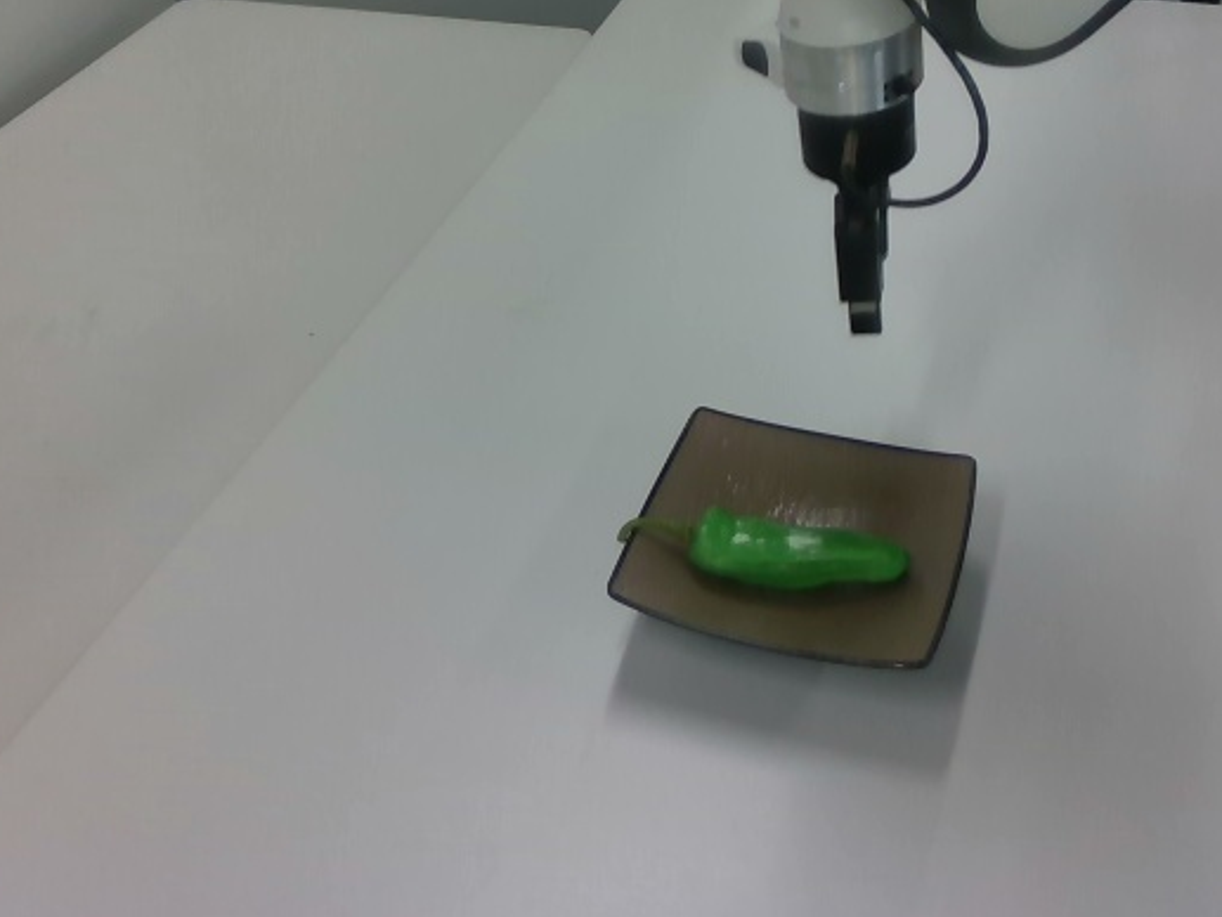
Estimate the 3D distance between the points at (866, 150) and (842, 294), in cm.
9.6
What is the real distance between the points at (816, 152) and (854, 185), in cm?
3.3
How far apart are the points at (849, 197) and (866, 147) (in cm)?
3.8
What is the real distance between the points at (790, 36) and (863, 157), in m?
0.092
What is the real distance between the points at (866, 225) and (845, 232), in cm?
1.4
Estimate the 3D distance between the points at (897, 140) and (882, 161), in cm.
1.6
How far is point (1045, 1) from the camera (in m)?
0.754
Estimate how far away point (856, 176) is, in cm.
93.1
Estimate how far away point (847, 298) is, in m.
0.950
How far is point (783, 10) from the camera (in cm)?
89.1
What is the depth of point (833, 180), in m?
0.941
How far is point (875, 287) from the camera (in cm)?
94.0
